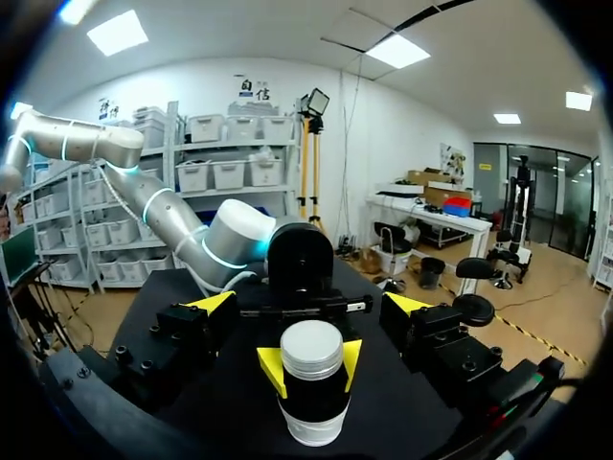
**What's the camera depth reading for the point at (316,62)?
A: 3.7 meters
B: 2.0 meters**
B

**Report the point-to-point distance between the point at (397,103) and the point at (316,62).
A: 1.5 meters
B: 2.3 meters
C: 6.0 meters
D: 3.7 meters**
A

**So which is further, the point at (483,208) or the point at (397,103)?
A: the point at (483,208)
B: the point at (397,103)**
A

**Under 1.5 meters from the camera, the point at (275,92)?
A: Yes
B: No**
B

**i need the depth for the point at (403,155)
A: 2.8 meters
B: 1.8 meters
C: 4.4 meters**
A

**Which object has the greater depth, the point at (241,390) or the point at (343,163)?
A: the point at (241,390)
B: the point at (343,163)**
B

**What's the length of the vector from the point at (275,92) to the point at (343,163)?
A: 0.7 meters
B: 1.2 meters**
B

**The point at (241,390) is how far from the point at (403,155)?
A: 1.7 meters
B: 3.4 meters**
B

